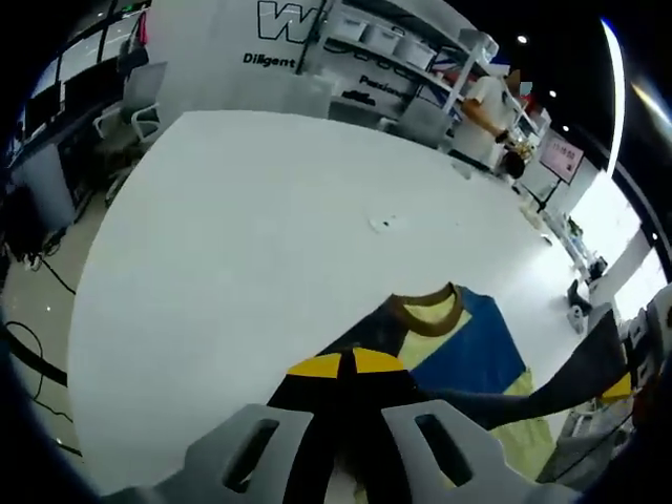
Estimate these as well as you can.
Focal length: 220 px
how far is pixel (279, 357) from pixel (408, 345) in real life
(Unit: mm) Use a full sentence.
The segment joining pixel (408, 345) and pixel (279, 357) has a length of 139 mm.
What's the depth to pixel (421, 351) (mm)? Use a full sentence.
The depth of pixel (421, 351) is 225 mm.
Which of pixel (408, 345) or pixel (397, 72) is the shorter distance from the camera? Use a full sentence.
Of pixel (408, 345) and pixel (397, 72), the lower depth value goes to pixel (408, 345).
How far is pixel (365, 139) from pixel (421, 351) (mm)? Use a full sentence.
The vector from pixel (365, 139) to pixel (421, 351) has a length of 686 mm.
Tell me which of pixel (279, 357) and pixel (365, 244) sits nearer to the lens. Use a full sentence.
Between pixel (279, 357) and pixel (365, 244), the one more in the foreground is pixel (279, 357).
